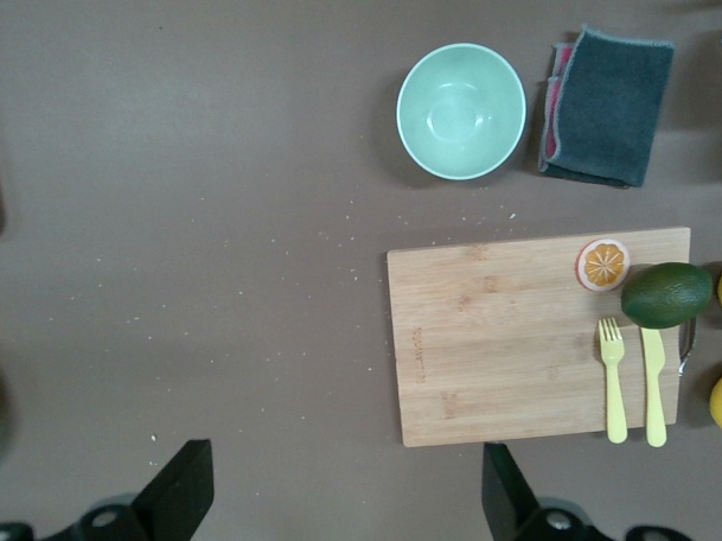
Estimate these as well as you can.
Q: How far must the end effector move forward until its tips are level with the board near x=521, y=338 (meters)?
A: 0.349
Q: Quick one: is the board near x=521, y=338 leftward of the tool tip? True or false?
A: false
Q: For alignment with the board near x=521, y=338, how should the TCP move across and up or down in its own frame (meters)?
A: right 0.170 / down 0.040
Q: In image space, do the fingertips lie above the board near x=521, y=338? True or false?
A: false
